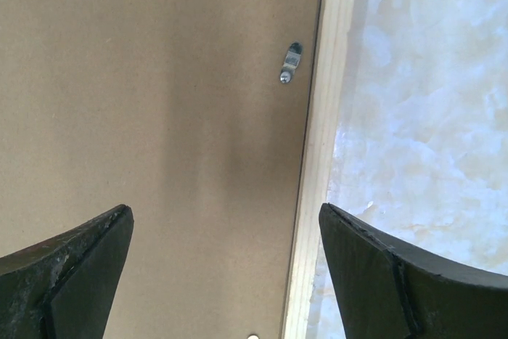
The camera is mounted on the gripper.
Query: left or right of the gripper, the small metal clip?
Result: Right.
Query: Give me the depth of the small metal clip. No need to be exact. Don't use digits.
Result: One hundred eighty-nine millimetres.
